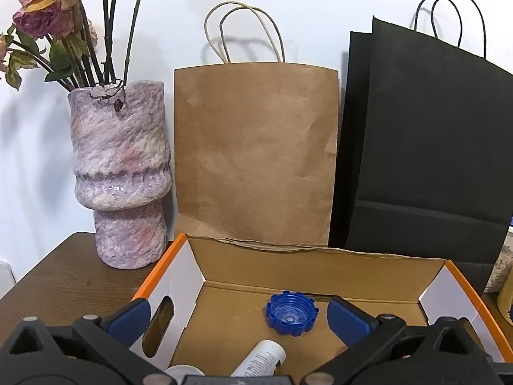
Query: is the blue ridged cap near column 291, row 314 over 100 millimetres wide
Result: no
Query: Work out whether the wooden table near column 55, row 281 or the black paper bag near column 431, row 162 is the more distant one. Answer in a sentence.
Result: The wooden table, it's more distant.
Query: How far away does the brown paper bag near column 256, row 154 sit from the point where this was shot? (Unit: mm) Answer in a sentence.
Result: The brown paper bag near column 256, row 154 sits about 313 millimetres away.
